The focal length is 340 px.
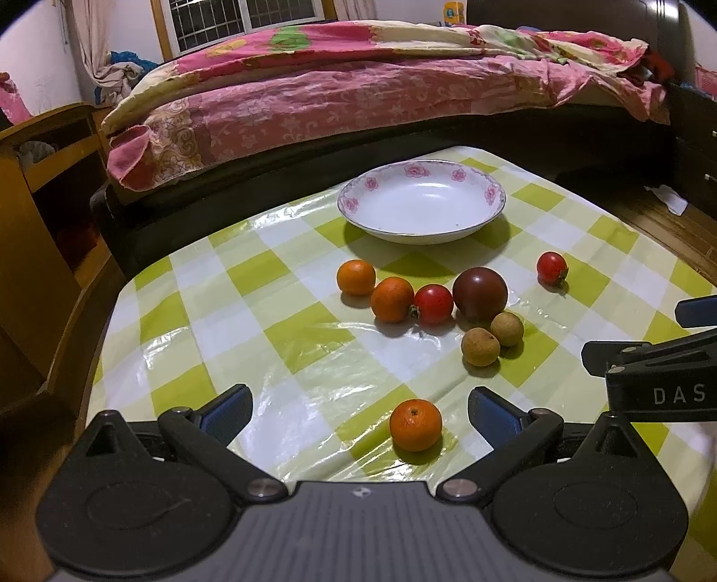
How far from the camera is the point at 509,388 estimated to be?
0.206 m

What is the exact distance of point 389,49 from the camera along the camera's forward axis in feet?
1.327

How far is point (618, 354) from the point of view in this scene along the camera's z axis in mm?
120

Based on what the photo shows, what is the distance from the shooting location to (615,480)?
5.0 cm

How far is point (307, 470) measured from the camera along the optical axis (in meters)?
0.181

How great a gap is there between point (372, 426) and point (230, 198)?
0.351 m

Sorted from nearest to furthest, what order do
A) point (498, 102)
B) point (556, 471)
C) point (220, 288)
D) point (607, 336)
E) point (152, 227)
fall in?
1. point (556, 471)
2. point (607, 336)
3. point (220, 288)
4. point (152, 227)
5. point (498, 102)

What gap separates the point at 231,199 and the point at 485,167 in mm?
367

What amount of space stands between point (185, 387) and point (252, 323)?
8.2 cm

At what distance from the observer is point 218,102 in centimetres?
35.3

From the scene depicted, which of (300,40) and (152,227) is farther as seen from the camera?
(300,40)

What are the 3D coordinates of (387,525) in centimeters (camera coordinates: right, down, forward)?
(0.5, 3.8, 5.0)

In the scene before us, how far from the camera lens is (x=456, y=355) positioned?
234 millimetres

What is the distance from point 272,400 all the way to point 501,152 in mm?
590

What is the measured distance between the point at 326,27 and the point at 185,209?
1.306 ft

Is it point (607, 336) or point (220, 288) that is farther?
point (220, 288)

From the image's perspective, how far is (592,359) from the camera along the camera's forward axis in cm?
14.3

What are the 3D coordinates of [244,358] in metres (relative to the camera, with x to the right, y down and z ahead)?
(-0.092, 0.039, 0.253)

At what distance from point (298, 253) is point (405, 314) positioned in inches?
6.07

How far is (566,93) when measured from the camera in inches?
19.70

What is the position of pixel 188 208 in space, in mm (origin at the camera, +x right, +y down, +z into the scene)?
(-225, -133, 382)

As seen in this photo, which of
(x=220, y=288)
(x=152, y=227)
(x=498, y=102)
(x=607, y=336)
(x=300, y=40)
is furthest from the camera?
(x=498, y=102)

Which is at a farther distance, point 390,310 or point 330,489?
point 390,310
